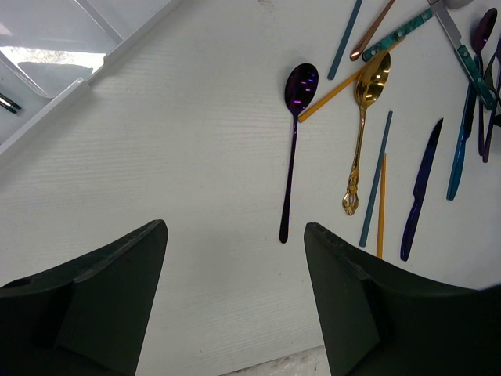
The lateral shift required before the jaws line up with the gold spoon seen at [373, 78] is 6.0 inches right.
Measured from the fingertips, the purple spoon seen at [301, 84] is 9.0 inches away.
The remaining forward travel before the fingers are even with the gold spoon seen at [373, 78] is 9.8 inches.
